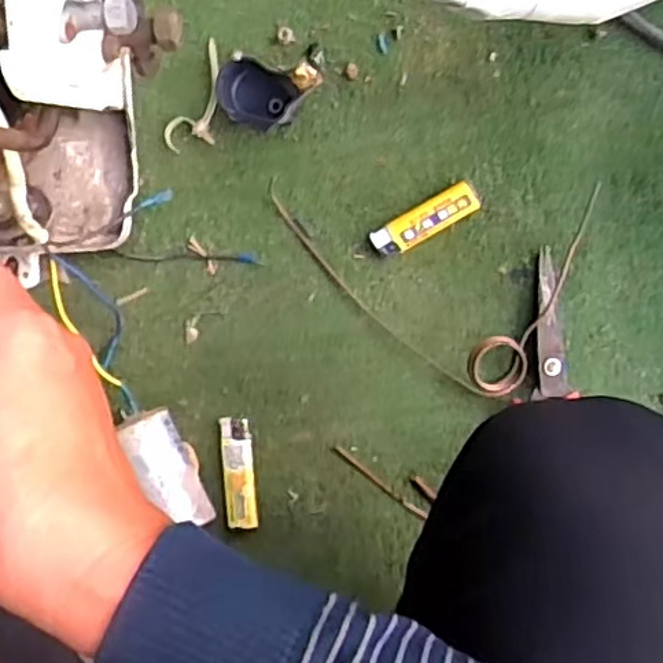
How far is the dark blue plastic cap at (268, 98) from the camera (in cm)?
57.8
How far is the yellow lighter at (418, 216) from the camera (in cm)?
57.0
